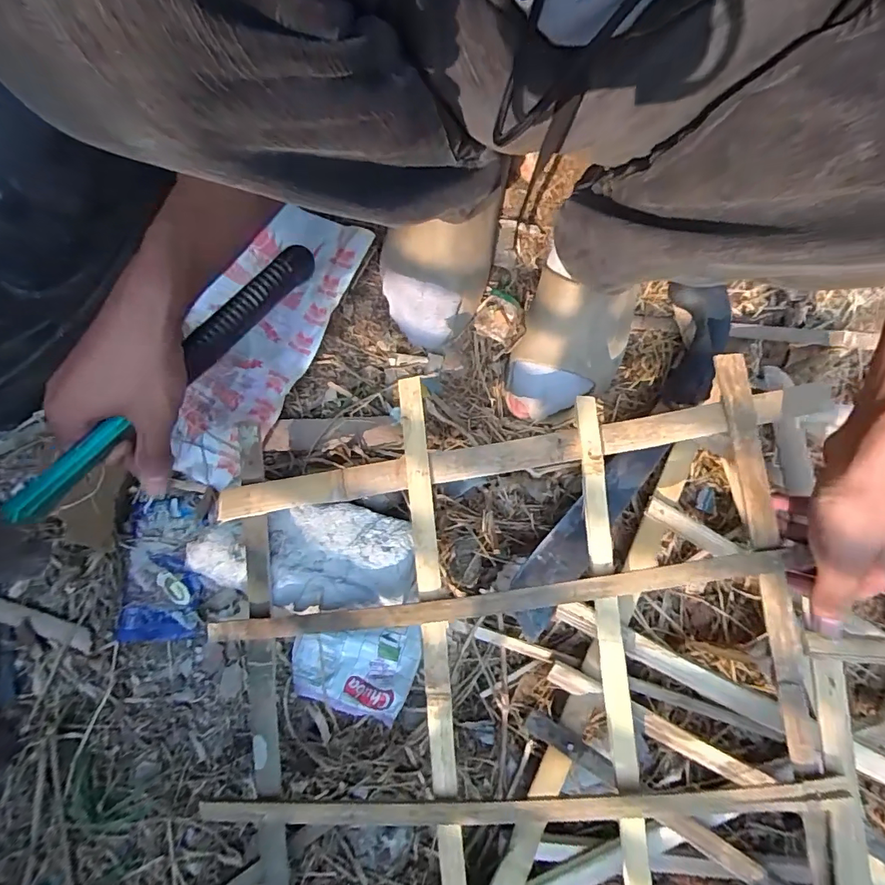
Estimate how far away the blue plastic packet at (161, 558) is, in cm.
46.3
